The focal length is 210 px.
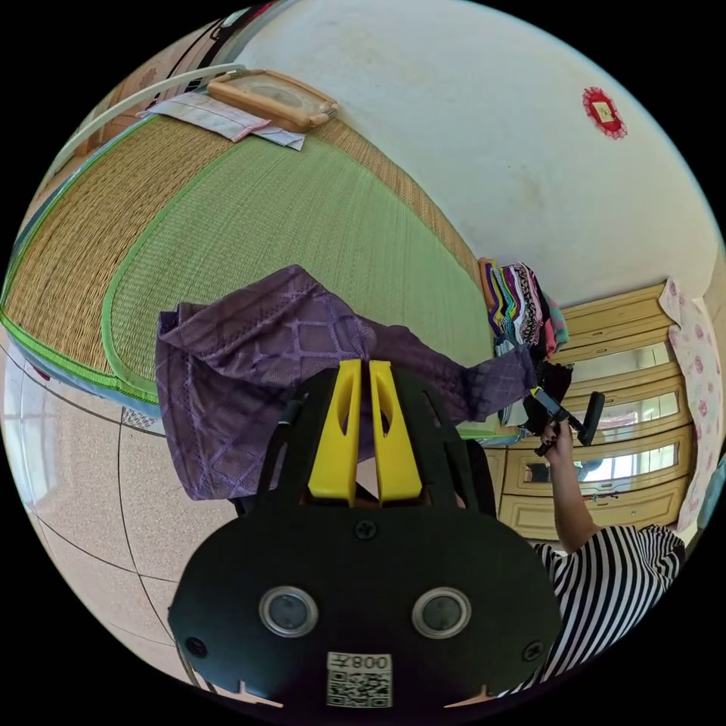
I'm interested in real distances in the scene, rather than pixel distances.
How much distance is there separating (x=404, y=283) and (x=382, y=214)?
277 millimetres

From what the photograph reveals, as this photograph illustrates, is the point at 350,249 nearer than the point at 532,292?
Yes

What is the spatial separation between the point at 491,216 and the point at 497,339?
824 mm

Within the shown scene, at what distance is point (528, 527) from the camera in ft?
4.87

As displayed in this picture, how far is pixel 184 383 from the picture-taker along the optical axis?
217mm

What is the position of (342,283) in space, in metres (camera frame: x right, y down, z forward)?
(-0.058, -0.199, 0.465)

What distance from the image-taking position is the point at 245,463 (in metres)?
0.24

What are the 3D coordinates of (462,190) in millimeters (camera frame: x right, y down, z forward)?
(555, -1040, 902)

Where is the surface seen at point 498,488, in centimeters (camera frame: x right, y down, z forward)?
(146.6, 131.8, 188.3)

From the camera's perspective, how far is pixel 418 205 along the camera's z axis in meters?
0.86

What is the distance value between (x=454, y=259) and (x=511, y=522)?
8.581 feet

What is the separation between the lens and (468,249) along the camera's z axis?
1.27 metres

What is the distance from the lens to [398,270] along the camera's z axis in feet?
2.07

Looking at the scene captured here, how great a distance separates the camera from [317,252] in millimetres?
427

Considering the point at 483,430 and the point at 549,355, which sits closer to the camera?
the point at 483,430

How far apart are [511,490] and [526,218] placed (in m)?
2.50

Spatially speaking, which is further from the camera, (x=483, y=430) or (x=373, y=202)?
(x=483, y=430)

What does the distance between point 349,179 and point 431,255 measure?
46.2cm

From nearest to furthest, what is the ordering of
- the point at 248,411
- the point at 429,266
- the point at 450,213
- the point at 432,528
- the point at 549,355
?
the point at 432,528 < the point at 248,411 < the point at 429,266 < the point at 450,213 < the point at 549,355

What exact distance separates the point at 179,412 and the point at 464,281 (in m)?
1.28

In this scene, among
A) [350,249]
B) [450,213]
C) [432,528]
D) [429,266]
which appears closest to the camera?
[432,528]

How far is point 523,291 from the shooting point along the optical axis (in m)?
1.16

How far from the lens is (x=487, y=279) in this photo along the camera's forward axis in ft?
4.28
